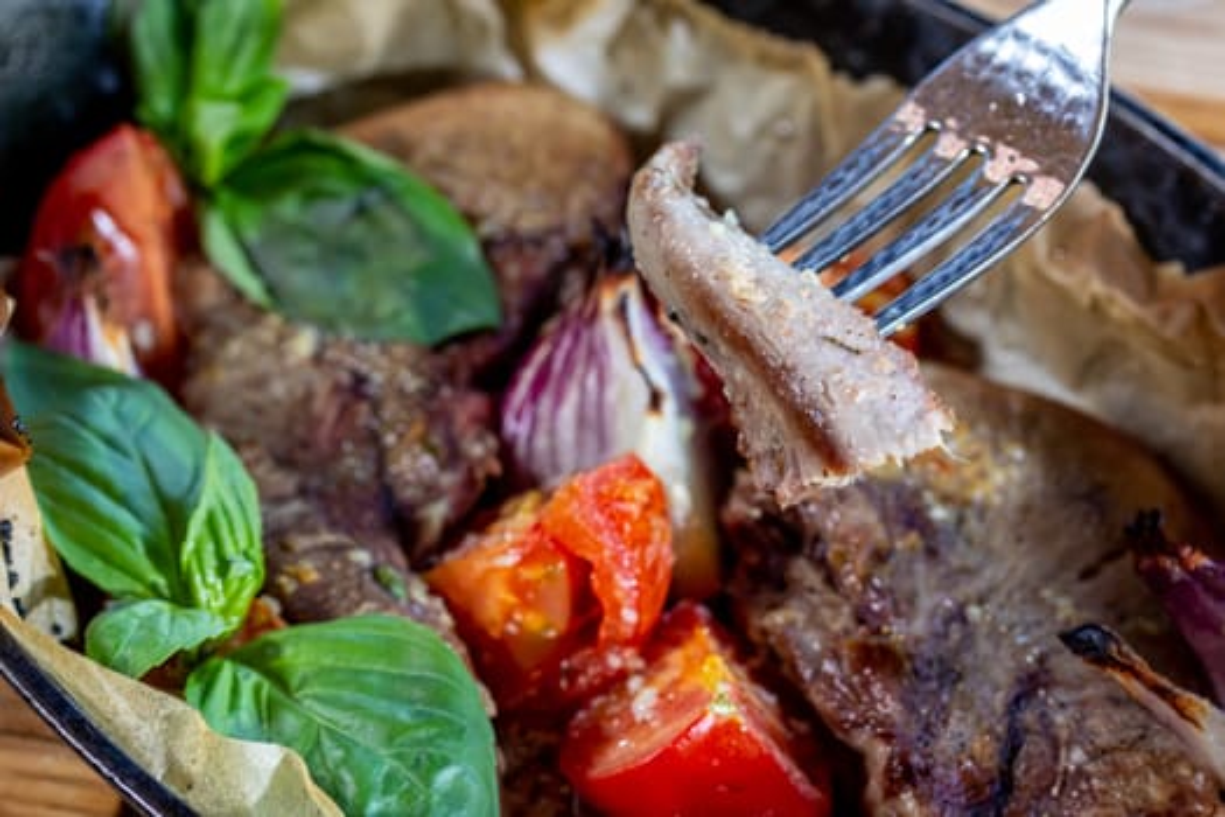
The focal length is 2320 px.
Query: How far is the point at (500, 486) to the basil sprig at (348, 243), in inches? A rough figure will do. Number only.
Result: 2
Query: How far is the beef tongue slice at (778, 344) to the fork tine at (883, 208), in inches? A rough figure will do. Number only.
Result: 2
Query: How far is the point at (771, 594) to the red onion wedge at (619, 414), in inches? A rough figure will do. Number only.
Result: 2
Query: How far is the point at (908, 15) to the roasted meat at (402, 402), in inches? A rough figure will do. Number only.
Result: 5
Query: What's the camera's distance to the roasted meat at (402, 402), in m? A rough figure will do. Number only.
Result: 0.41
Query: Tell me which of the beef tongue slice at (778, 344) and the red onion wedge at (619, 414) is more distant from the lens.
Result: red onion wedge
